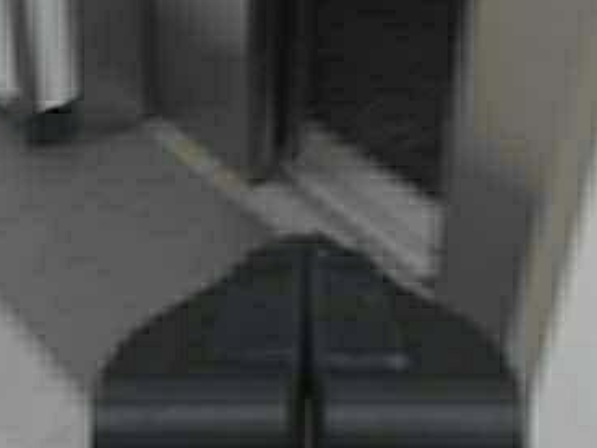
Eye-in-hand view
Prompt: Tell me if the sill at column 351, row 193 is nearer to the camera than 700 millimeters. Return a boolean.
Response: False

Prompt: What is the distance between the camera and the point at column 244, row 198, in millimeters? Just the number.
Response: 1679

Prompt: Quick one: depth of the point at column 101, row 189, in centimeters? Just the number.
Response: 165.9

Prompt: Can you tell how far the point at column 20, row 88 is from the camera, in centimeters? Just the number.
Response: 165.0

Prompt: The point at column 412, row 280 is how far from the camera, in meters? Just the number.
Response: 1.458

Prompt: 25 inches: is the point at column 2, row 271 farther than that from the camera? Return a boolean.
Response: True

